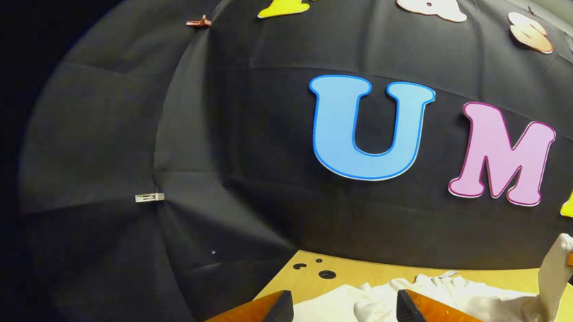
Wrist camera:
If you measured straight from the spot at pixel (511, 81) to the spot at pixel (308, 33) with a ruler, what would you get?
The distance separating the spot at pixel (511, 81) and the spot at pixel (308, 33) is roughly 63.5 cm.
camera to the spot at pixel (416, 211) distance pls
In camera coordinates, the spot at pixel (416, 211) has a depth of 53.7 cm.
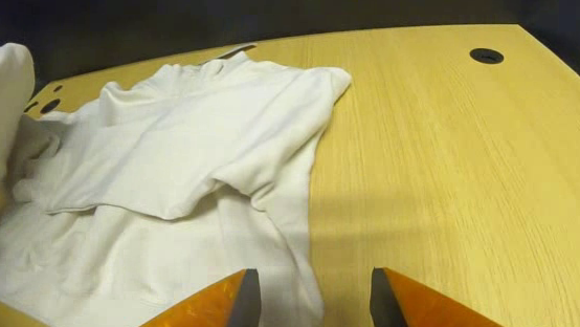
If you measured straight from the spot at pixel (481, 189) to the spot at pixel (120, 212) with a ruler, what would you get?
The distance separating the spot at pixel (481, 189) and the spot at pixel (120, 212) is roughly 34.3 cm.
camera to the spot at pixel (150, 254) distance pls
In camera coordinates, the spot at pixel (150, 254) has a depth of 28.3 cm.
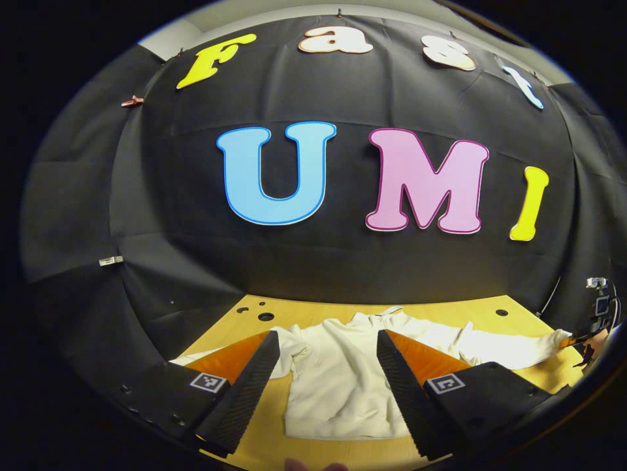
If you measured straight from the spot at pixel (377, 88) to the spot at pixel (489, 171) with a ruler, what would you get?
The distance separating the spot at pixel (377, 88) and the spot at pixel (489, 171) is roughly 42.6 cm.
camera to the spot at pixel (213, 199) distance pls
In camera coordinates, the spot at pixel (213, 199) has a depth of 58.4 cm.
